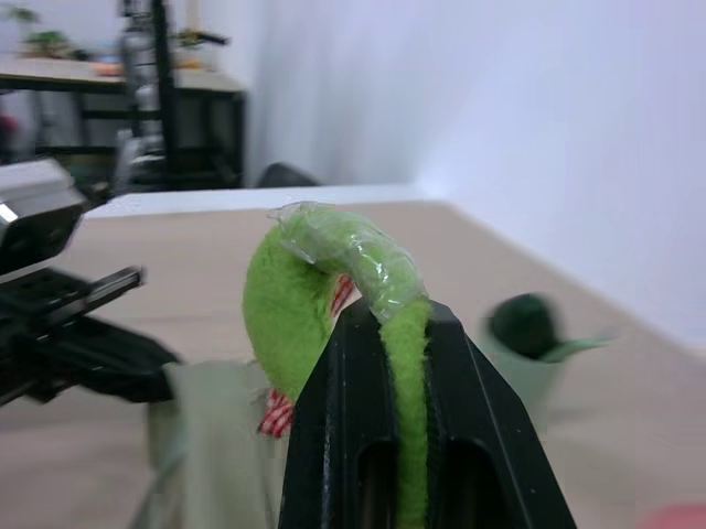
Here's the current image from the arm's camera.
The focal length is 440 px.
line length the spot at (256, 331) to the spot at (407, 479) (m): 0.07
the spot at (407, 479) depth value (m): 0.06
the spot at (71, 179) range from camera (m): 0.21
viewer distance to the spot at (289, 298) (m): 0.11
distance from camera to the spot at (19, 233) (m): 0.19
